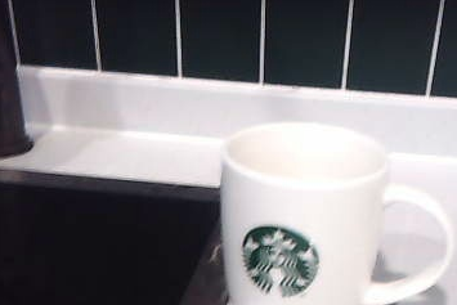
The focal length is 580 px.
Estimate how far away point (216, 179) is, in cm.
48.2
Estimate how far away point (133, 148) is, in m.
0.534
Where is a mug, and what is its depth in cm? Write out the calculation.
Position in the image: (307, 229)
Opposite edges: (222, 231), (453, 231)
Apparent size = 453 - 222 = 231 px
Physical size: about 11.6 cm
Depth = focal length * physical size / apparent size = 580 * 11.6 / 231 = 29.1 cm
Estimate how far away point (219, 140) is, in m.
0.559
